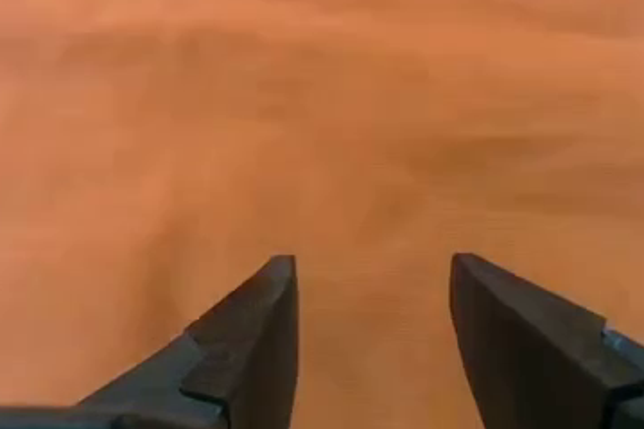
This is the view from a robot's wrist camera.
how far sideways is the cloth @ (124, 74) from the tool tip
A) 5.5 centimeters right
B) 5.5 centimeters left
B) 5.5 centimeters left

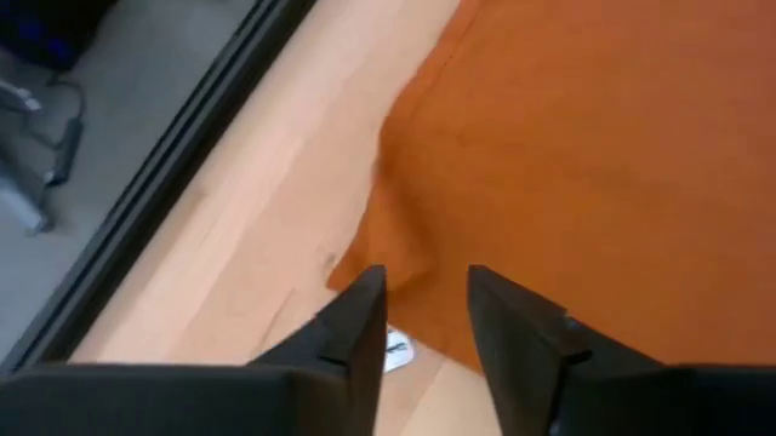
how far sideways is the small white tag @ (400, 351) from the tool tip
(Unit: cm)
0.6 centimeters left

